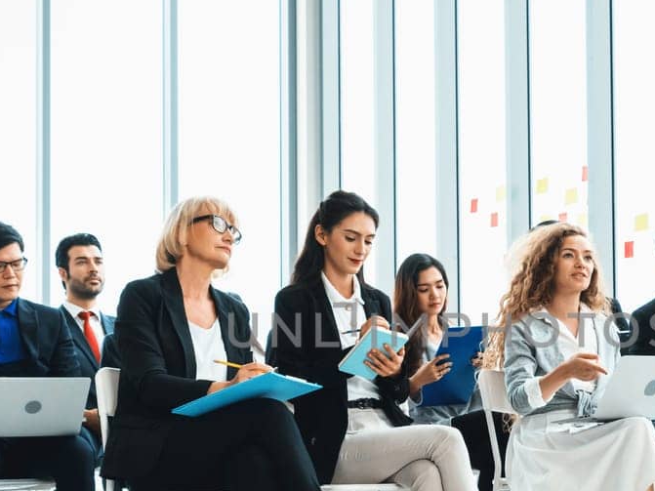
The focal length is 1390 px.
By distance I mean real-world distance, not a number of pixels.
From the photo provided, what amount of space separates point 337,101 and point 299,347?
5098mm

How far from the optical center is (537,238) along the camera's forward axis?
13.4 feet

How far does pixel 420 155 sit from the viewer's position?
787cm

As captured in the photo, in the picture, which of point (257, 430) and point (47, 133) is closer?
point (257, 430)

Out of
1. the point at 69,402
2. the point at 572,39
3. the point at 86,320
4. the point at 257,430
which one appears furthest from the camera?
the point at 572,39

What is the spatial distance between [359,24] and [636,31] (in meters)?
2.66

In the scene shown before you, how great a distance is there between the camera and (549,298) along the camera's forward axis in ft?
13.4

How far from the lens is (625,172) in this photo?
6.23 m

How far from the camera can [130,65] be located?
27.4 ft

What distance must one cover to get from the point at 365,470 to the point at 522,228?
3.54 m

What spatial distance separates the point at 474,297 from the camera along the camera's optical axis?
23.7ft

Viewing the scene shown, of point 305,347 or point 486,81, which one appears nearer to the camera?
point 305,347

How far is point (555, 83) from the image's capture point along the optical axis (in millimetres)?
6778

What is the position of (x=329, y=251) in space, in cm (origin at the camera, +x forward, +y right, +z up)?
(390, 1, -2)

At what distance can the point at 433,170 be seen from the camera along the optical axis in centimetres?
773

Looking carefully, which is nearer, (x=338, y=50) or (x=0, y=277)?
(x=0, y=277)

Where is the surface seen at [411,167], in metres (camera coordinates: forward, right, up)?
(7.97, 0.48, 0.44)

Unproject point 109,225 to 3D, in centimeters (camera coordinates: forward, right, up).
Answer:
(812, -124, 11)

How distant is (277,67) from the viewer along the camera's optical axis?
29.2 ft

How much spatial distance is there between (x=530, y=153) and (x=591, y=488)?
3350 mm

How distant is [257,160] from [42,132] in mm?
1366

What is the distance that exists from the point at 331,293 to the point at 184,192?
445cm

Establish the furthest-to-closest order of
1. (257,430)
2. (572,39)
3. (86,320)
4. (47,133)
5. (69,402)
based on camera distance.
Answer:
(47,133), (572,39), (86,320), (69,402), (257,430)
